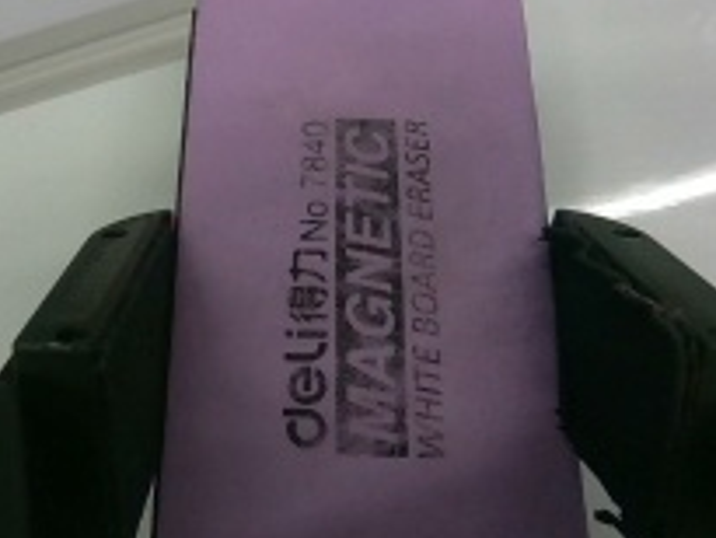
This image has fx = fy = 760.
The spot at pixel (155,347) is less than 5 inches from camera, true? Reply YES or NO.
YES
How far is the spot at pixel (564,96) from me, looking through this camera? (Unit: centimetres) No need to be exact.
14 centimetres
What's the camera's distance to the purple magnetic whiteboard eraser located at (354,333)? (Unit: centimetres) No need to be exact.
9 centimetres
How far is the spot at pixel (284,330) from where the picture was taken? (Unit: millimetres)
86 millimetres
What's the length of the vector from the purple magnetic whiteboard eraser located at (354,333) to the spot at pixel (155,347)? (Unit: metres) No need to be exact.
0.02 metres
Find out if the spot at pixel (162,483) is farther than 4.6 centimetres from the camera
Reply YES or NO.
YES
